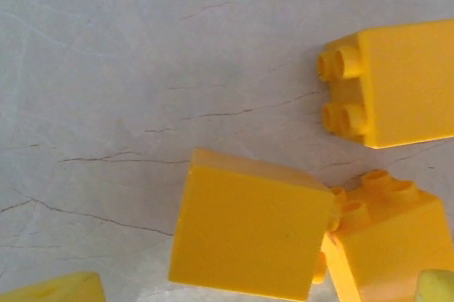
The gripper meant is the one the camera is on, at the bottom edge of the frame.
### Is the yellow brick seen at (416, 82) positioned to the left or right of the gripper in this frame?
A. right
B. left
A

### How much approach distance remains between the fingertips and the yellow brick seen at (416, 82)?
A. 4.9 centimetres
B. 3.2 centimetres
B

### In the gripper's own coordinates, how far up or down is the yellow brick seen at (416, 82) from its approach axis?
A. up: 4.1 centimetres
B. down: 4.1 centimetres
A

